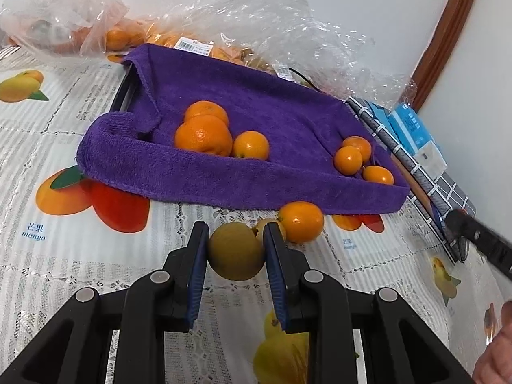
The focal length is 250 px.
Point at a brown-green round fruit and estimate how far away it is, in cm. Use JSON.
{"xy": [236, 252], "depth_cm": 10.5}
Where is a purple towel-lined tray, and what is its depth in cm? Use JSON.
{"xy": [240, 180], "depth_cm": 17.1}
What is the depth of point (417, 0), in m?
0.423
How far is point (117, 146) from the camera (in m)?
0.142
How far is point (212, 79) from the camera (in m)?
0.320
